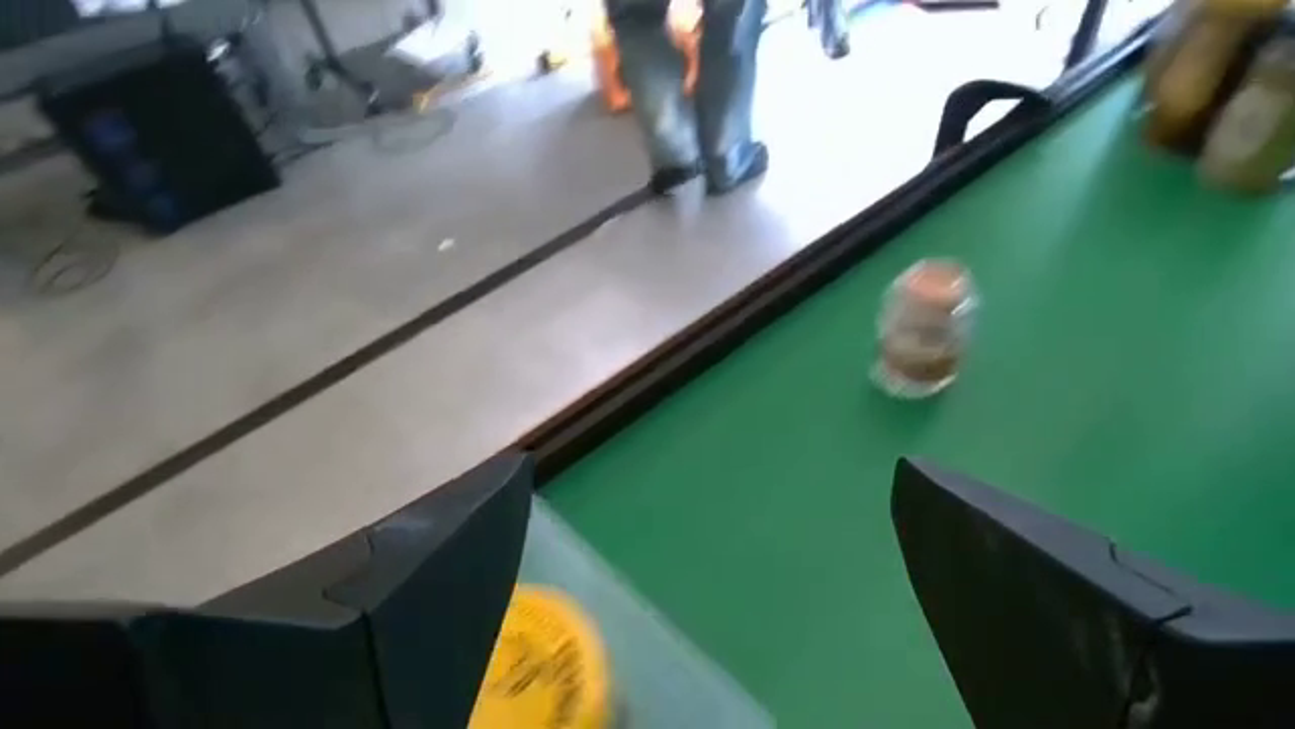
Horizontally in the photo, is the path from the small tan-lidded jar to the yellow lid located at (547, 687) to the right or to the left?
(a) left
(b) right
a
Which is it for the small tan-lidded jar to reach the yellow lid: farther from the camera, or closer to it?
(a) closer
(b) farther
a
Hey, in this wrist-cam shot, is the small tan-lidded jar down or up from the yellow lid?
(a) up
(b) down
a
